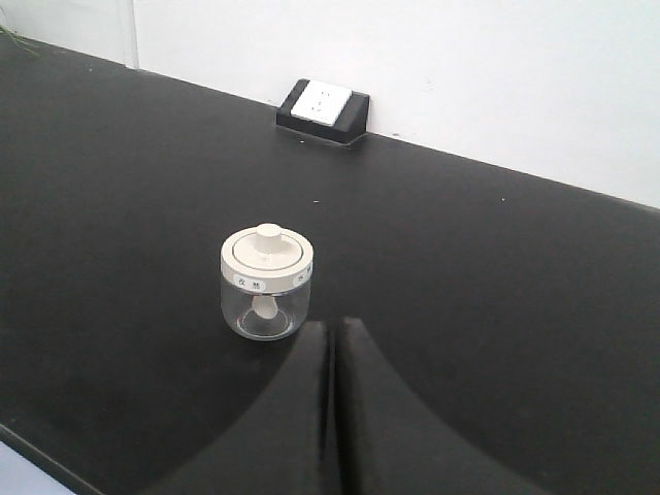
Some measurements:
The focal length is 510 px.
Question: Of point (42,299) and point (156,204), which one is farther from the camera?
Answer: Comparing point (156,204) with point (42,299), the object at greater depth is point (156,204).

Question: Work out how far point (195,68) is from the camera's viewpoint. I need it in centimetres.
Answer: The estimated depth of point (195,68) from the camera is 107.8 cm.

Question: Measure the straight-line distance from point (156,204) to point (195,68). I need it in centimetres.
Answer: The straight-line distance between point (156,204) and point (195,68) is 53.3 cm.

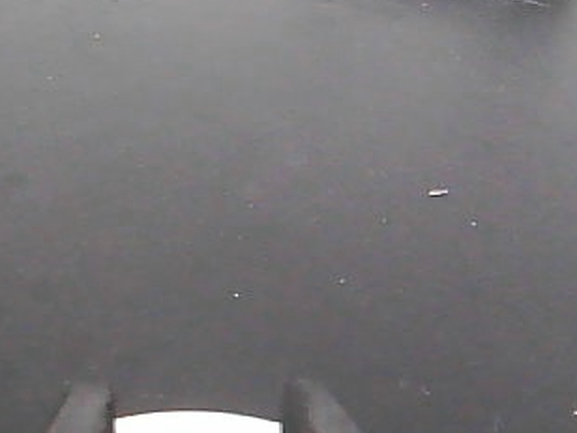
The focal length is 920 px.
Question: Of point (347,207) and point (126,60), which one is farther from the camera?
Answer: Comparing point (126,60) with point (347,207), the object at greater depth is point (126,60).

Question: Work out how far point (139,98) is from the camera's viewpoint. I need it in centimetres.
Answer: The estimated depth of point (139,98) from the camera is 39.9 cm.

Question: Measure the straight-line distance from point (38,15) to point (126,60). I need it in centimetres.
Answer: The straight-line distance between point (38,15) and point (126,60) is 6.8 cm.

